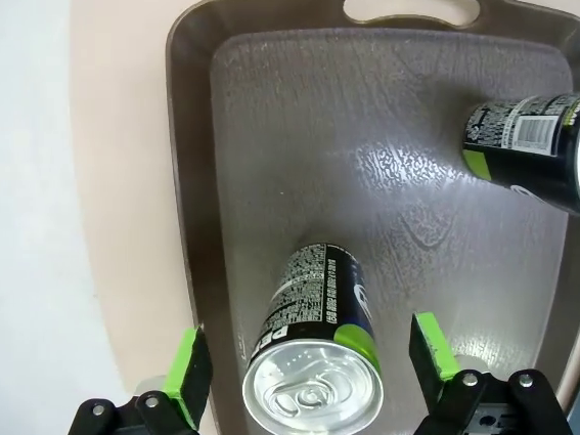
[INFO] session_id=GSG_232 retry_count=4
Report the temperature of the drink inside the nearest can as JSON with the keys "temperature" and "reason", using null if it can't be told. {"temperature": null, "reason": "A photo can't show how warm or cold the drink is."}
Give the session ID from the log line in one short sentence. The session ID is GSG_232.
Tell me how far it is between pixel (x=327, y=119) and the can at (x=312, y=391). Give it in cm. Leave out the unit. 15.3
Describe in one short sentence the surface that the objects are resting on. They are resting on a shiny, textured grey-brown tray with raised edges.
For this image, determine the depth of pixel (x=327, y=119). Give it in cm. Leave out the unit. 21.7
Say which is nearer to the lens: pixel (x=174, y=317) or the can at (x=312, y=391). can at (x=312, y=391)
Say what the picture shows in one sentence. Two dark cans with green accents lie on their sides in a grey-brown tray, with a gripper's black and bright green fingers reaching in from the bottom edge.
